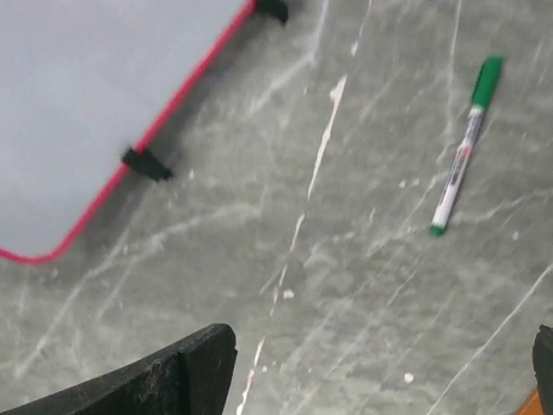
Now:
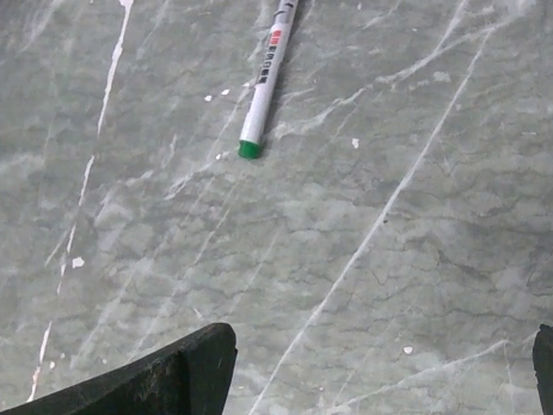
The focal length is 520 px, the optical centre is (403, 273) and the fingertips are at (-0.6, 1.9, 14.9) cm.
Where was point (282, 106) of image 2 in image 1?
[461, 200]
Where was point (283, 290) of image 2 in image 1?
[455, 333]
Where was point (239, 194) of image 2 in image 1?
[424, 260]
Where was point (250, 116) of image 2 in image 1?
[441, 207]
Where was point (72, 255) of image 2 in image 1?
[283, 288]
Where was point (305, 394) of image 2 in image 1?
[467, 406]
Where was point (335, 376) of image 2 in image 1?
[490, 396]
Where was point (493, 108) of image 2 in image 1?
out of view
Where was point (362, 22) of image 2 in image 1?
[525, 148]
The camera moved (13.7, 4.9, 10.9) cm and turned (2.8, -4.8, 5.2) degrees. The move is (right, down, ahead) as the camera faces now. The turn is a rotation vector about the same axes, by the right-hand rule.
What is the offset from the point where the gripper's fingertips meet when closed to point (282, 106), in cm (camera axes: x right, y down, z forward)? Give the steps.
Same point in image 1: (461, 200)
Lens distortion: small
With the camera's turn undone = (461, 200) rotated by (-2.8, 4.8, -5.2) degrees = (499, 218)
Parallax in x = 499 - 282 = 217 px
Pixels from centre = 499 - 403 = 96 px
Depth = (focal length * move right - pixels from centre * move ahead) / parallax = (520 * 13.7 - 96 * 10.9) / 217 = (7124 - 1046.4) / 217 = 6077.6 / 217 = 28.0 cm
Right of the camera = (x - centre x) * depth / focal length = (282 - 403) * 28.0 / 520 = -6.5 cm
Down from the camera = (y - centre y) * depth / focal length = (106 - 273) * 28.0 / 520 = -9.0 cm
Offset = (right, down, depth) - fingertips = (-6.5, -9.0, 28.0) - (-0.6, 1.9, 14.9) = (-5.9, -10.9, 13.1) cm
Would closing now pinch that exact spot? no
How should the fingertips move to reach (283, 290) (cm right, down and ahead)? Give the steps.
Same point in image 1: (455, 333)
Lens distortion: small
With the camera's turn undone = (455, 333) rotated by (-2.8, 4.8, -5.2) degrees = (506, 353)
Parallax in x = 506 - 283 = 223 px
Pixels from centre = 506 - 403 = 103 px
Depth = (focal length * move right - pixels from centre * move ahead) / parallax = (520 * 13.7 - 103 * 10.9) / 223 = (7124 - 1122.7) / 223 = 6001.3 / 223 = 26.9 cm
Right of the camera = (x - centre x) * depth / focal length = (283 - 403) * 26.9 / 520 = -6.2 cm
Down from the camera = (y - centre y) * depth / focal length = (290 - 273) * 26.9 / 520 = 0.9 cm
Offset = (right, down, depth) - fingertips = (-6.2, 0.9, 26.9) - (-0.6, 1.9, 14.9) = (-5.6, -1.0, 12.0) cm
Would closing now pinch that exact spot? no
